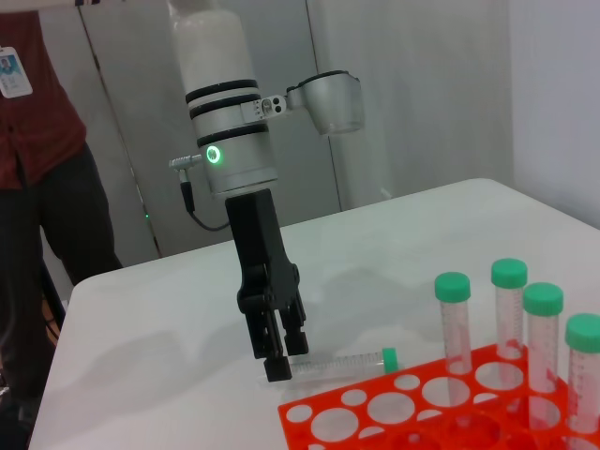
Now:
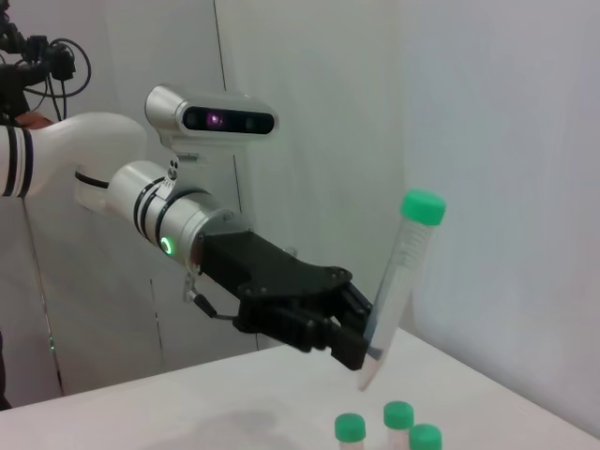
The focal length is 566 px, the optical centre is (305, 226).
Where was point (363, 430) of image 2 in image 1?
[467, 290]
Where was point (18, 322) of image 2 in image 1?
[112, 194]
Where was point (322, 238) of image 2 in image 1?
[407, 92]
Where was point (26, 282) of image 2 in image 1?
[114, 155]
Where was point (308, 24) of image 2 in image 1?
out of view
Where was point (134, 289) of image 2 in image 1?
hidden
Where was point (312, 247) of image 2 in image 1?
[396, 103]
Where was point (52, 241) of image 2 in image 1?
[133, 113]
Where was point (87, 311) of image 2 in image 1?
[175, 181]
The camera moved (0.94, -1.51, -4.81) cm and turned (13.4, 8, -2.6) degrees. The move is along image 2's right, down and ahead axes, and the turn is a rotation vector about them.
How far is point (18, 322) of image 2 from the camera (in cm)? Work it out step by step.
Match in image 1: (112, 194)
Lens distortion: small
Without the rotation = (112, 194) rotated by (-13.4, -8, 2.6) degrees = (14, 318)
Disparity in x = 14 - 18 = -4 px, too small to triangulate
Depth ≈ 150.0 cm
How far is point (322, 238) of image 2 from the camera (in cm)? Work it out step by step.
Match in image 1: (407, 92)
Lens distortion: small
Without the rotation = (407, 92) rotated by (-13.4, -8, 2.6) degrees = (328, 231)
Disparity in y = 231 - 238 = -7 px, too small to triangulate
Depth ≈ 117.7 cm
